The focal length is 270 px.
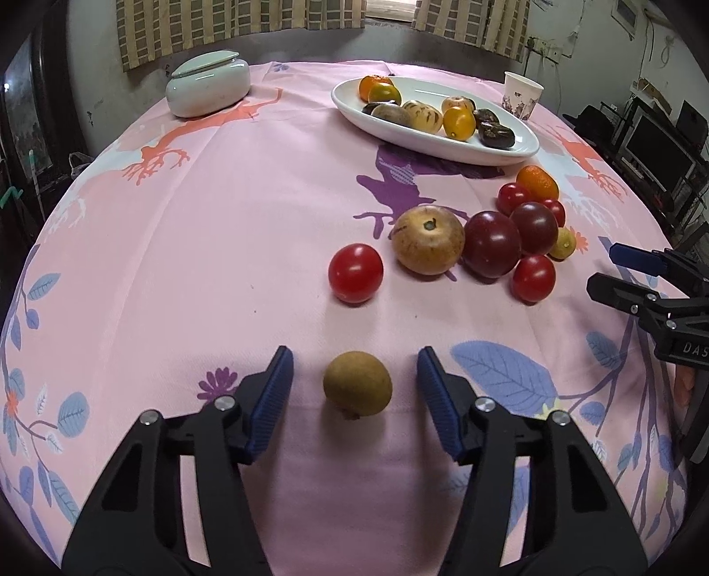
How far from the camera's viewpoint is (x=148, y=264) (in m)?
0.144

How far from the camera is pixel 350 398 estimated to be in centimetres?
9.7

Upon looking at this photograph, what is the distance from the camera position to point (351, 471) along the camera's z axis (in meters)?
0.093

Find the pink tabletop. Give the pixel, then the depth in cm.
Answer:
(222, 248), 15.7 cm

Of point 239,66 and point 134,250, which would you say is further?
point 239,66

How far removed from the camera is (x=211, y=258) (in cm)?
15.2

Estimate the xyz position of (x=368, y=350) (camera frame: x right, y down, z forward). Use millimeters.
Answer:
(7, 34, 129)

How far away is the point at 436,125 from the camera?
228mm

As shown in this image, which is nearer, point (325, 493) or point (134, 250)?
point (325, 493)

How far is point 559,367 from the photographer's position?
4.81 inches

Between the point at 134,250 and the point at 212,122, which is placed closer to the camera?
the point at 134,250

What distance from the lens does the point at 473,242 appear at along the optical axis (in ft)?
0.470

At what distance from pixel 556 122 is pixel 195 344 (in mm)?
685

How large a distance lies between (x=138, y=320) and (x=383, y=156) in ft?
0.750

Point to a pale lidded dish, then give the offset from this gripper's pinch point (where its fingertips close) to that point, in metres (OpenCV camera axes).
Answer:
[207,83], offset (-0.200, -0.305, 0.128)

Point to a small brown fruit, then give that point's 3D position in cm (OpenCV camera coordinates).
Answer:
(357, 383), at (0.1, 3.9, 9.8)

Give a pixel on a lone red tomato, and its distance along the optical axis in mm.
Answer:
[356,273], 127 mm

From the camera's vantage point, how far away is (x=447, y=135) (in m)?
0.255

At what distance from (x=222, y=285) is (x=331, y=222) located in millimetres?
79

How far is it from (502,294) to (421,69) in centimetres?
57.2

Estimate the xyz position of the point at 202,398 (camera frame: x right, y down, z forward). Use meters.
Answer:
(-0.072, 0.055, 0.105)
